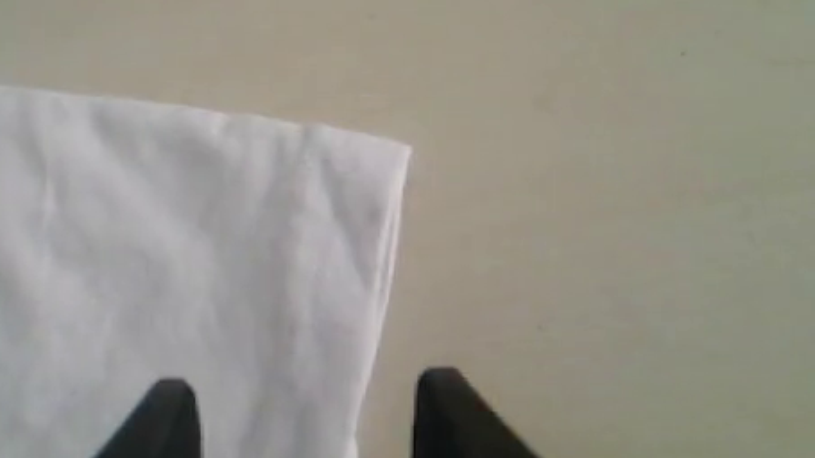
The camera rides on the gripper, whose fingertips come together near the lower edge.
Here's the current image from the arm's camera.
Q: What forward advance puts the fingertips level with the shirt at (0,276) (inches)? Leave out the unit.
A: 3.3
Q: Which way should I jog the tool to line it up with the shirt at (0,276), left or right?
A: left
